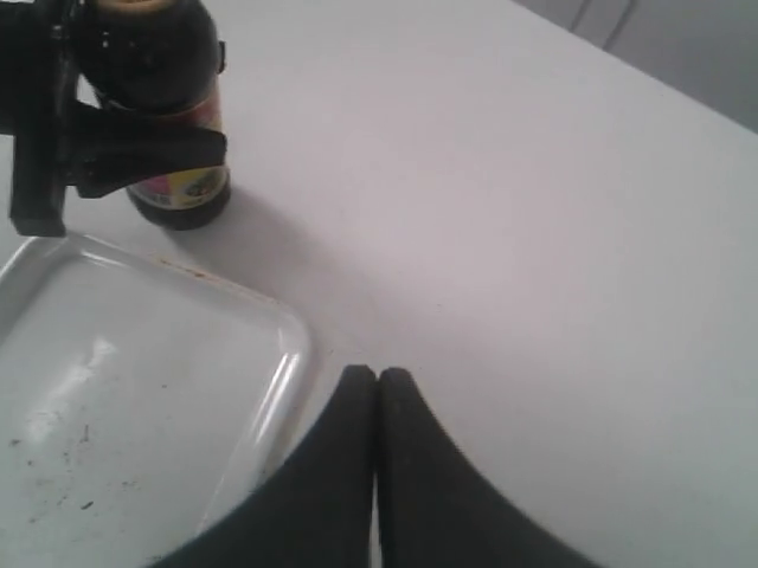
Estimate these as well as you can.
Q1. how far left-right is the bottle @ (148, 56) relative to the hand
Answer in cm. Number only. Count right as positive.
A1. -9.8

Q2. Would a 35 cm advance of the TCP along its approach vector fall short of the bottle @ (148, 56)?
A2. no

